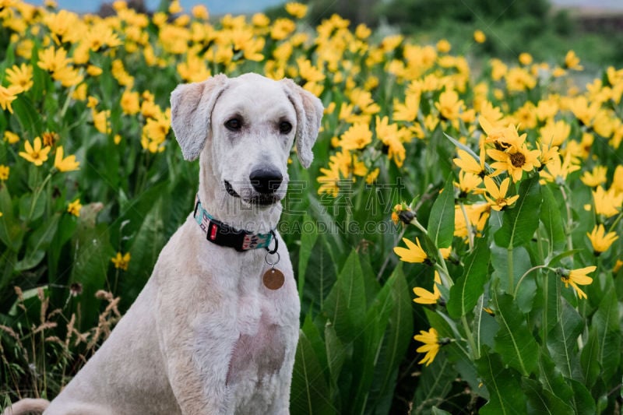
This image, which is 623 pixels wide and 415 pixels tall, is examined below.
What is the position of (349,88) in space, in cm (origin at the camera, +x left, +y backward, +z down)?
(-35, -681, -109)

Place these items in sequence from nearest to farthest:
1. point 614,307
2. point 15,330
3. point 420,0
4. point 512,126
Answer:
1. point 512,126
2. point 614,307
3. point 15,330
4. point 420,0

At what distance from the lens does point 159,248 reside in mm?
3809

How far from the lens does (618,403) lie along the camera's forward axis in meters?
3.04

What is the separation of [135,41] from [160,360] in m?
4.40

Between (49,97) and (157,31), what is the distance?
1.89m

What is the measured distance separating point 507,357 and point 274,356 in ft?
2.63

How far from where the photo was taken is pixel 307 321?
10.2 ft

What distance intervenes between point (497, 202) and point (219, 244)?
94cm

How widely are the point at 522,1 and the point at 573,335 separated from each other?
2022 cm

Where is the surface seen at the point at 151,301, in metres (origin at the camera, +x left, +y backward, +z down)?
(0.57, -2.65, 0.34)

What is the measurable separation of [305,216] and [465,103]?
3373 millimetres

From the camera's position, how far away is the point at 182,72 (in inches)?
195

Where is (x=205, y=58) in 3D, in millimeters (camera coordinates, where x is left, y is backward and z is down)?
(809, -5660, -1139)

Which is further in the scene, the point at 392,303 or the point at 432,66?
the point at 432,66

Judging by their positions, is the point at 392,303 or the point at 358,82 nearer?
the point at 392,303

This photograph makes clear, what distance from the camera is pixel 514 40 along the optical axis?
60.9 ft

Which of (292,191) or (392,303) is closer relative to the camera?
(392,303)

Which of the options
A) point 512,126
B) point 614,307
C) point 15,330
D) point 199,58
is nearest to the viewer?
point 512,126

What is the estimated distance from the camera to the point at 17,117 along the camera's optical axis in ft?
14.3

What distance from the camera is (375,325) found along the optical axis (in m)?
3.19

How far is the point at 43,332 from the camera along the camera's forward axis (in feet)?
11.9

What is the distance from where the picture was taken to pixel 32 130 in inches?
164
